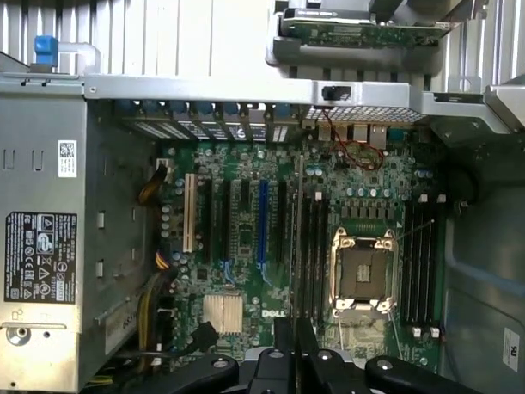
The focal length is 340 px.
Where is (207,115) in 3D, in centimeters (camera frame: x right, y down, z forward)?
(-4.4, -6.6, 27.4)

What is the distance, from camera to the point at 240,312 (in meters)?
0.376

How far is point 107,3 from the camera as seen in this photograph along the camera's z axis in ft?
1.316

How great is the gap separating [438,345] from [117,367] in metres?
0.349

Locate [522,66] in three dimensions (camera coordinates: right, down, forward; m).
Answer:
(0.311, -0.156, 0.400)

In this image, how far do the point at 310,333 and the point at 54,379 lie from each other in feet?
0.712

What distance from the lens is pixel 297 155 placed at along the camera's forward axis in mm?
384

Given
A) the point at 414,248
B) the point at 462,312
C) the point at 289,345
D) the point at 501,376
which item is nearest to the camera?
the point at 289,345

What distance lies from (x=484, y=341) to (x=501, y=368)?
0.027 metres

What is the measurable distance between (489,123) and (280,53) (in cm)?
23.0

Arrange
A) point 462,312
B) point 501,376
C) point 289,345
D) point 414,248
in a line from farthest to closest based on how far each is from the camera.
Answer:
point 414,248
point 462,312
point 501,376
point 289,345

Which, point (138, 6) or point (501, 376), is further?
point (138, 6)

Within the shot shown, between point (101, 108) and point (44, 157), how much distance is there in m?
0.052

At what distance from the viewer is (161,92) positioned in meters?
0.232

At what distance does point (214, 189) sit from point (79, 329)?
0.632 ft

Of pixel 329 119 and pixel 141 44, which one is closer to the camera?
pixel 329 119

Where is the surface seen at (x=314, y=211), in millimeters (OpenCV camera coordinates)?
(58, 17, 381)

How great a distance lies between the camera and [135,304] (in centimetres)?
34.1

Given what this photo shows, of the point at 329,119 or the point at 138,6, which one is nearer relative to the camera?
the point at 329,119

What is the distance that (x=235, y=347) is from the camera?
15.17 inches

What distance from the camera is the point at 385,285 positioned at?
38.2 cm

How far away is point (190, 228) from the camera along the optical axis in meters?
0.369

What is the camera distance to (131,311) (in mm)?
332
